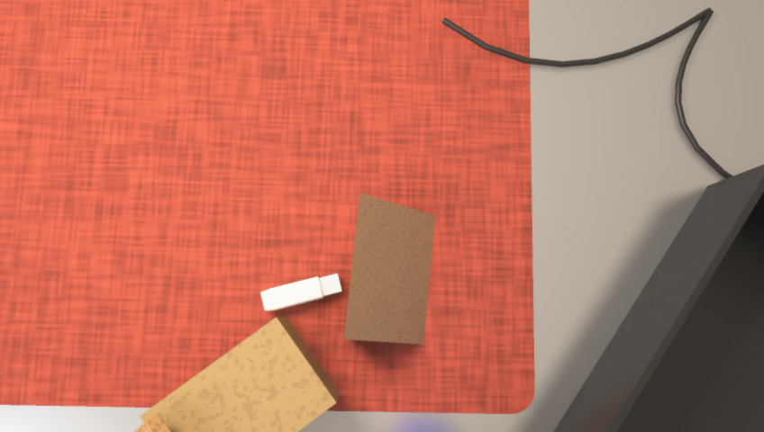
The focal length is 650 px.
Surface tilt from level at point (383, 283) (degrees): 46
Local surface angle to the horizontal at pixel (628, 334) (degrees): 90
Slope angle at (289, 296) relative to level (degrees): 0
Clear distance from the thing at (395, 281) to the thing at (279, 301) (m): 0.007
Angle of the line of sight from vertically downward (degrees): 9
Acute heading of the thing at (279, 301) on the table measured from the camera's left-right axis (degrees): 14
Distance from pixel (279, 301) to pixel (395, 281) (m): 0.084
